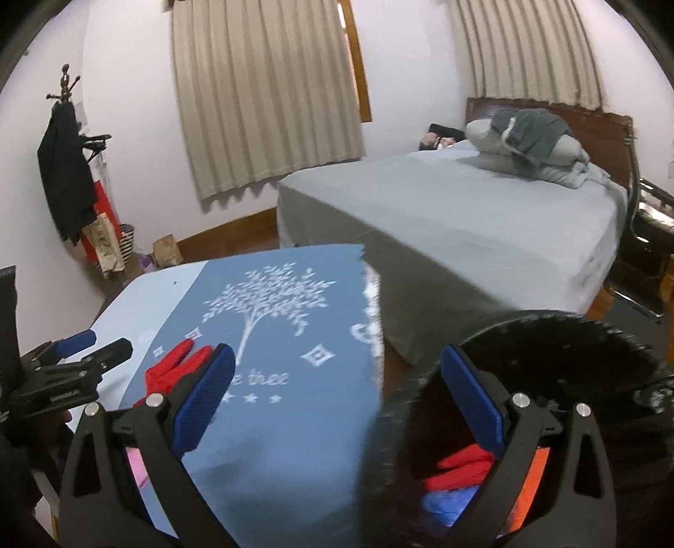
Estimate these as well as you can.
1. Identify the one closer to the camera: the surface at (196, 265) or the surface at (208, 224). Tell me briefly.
The surface at (196, 265).
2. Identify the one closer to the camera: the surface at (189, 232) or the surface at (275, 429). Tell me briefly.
The surface at (275, 429).
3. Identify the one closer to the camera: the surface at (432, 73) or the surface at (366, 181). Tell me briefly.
The surface at (366, 181).
